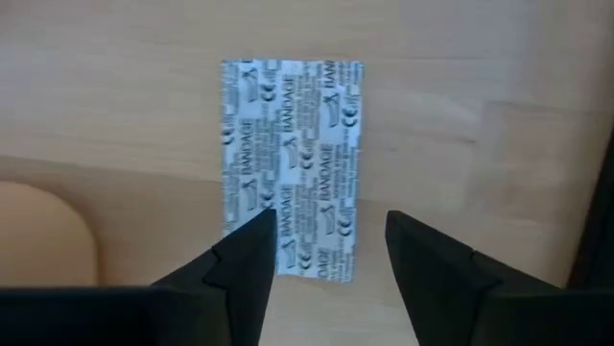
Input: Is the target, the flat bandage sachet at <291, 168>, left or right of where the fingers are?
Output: left
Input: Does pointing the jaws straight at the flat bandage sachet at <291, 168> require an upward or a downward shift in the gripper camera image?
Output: up
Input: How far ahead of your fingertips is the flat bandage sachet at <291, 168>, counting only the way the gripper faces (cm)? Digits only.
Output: 2.5
